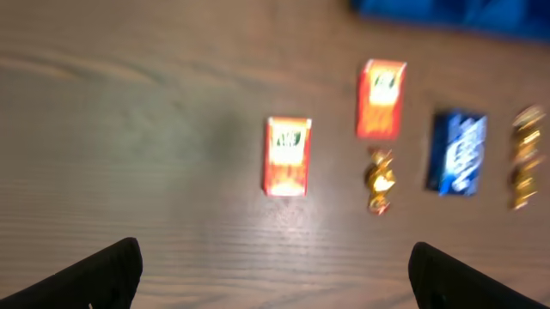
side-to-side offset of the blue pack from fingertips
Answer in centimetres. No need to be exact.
16 centimetres right
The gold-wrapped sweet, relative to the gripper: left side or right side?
right
